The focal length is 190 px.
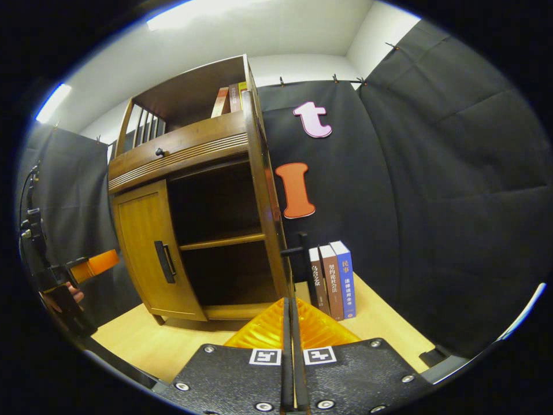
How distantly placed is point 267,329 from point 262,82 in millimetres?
1537

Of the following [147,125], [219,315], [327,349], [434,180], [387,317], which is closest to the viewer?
[327,349]

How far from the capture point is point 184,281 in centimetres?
50.6

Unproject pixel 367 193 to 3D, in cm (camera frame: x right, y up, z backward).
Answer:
(52.1, 9.1, -97.2)

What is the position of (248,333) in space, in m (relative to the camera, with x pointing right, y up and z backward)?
(-0.016, -0.079, -0.080)

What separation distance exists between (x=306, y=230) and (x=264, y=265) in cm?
31.7

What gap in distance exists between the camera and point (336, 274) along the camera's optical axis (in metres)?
0.499

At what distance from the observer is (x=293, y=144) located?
101.8 cm

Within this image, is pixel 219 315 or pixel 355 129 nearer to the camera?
pixel 219 315

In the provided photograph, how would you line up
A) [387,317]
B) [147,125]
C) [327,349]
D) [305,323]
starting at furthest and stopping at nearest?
[147,125] → [387,317] → [305,323] → [327,349]

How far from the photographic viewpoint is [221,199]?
0.912m

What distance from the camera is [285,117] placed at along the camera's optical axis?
1.019 meters

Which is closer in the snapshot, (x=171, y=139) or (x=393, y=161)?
(x=171, y=139)

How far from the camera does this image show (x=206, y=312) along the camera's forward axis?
0.536 metres

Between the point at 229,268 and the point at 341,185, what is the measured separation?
809 mm

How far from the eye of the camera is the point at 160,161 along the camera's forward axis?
1.605ft

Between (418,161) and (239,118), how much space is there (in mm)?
887

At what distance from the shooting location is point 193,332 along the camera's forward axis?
20.51 inches

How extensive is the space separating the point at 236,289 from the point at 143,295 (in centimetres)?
42.6

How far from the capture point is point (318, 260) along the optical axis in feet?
1.647

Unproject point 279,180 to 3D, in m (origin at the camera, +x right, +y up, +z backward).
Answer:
(0.016, 0.172, -1.011)

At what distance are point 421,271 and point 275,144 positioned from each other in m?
1.211

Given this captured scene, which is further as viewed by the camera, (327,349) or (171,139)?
(171,139)
